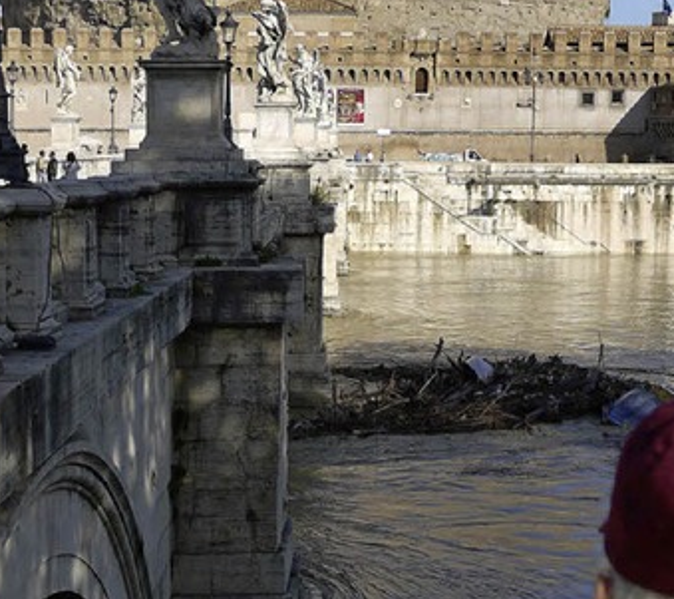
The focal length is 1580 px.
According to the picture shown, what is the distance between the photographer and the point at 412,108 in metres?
69.9

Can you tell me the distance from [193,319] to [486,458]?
32.4 feet

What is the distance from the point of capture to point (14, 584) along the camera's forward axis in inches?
226

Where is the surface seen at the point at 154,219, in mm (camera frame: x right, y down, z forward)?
(-1202, -523, 10339)

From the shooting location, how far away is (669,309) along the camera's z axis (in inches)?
1552

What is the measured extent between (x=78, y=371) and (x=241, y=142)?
25355 mm

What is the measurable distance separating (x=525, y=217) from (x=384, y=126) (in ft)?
51.6

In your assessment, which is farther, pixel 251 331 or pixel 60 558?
pixel 251 331

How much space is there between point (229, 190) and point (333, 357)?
58.3 ft

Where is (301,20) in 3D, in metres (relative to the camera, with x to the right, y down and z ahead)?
(-1.69, -13.15, 74.36)

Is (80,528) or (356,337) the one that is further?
(356,337)

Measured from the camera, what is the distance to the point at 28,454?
5.53 m

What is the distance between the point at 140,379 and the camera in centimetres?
892

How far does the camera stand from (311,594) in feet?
44.6

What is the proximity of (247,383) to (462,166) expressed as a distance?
45.5 meters

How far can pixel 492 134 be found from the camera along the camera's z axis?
70.6 meters

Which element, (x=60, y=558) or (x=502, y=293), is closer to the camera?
(x=60, y=558)

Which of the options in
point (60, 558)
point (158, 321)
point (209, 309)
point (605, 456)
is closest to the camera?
point (60, 558)

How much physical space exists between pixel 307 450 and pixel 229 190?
9.35 m

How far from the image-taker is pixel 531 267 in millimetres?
51127

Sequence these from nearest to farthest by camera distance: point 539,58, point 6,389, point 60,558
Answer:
point 6,389 → point 60,558 → point 539,58

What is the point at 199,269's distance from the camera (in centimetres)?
1120

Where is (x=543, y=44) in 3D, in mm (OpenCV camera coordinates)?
(9402, -11580, 71948)
